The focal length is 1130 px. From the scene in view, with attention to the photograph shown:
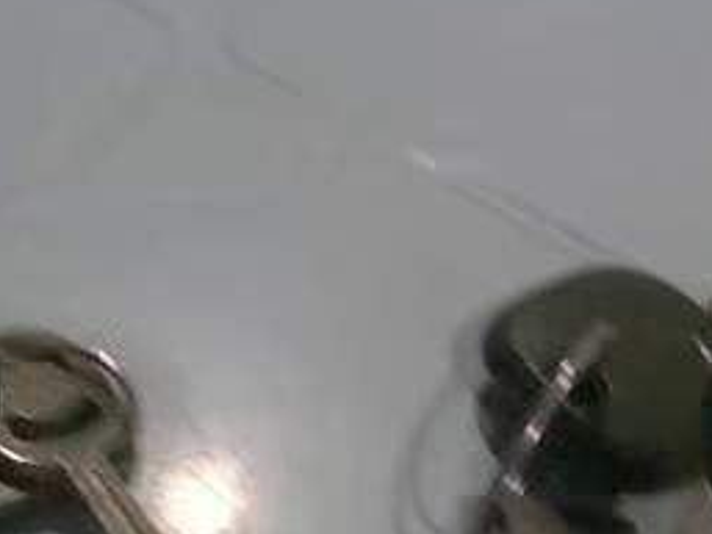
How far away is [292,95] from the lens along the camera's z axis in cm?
19.5

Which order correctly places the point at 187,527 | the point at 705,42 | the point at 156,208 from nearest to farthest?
the point at 187,527 < the point at 156,208 < the point at 705,42

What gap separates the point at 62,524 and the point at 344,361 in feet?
0.144

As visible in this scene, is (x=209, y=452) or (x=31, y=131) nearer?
(x=209, y=452)

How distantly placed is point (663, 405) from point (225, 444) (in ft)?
0.179

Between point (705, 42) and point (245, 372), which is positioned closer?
point (245, 372)

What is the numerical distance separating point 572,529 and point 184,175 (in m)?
0.081

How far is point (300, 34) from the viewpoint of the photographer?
0.211 meters

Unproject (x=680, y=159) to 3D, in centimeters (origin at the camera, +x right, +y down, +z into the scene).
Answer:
(5.3, -1.8, 19.2)

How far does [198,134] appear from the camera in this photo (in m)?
0.185

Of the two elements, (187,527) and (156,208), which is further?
(156,208)

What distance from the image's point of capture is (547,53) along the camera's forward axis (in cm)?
21.3

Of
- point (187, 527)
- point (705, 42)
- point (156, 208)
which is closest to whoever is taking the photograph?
point (187, 527)

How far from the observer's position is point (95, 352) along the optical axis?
0.145 metres

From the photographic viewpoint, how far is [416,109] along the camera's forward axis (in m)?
0.196

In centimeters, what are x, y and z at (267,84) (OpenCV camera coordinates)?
(-1.6, -3.2, 19.8)

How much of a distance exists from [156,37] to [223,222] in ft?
0.174

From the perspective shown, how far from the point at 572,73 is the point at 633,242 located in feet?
0.151

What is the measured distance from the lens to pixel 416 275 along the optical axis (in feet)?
0.541

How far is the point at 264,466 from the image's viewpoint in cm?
13.8

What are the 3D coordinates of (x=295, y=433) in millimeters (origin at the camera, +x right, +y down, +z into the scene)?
(-8, 21, 142)

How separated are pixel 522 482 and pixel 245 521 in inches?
1.35

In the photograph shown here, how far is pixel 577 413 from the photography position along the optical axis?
0.461 feet
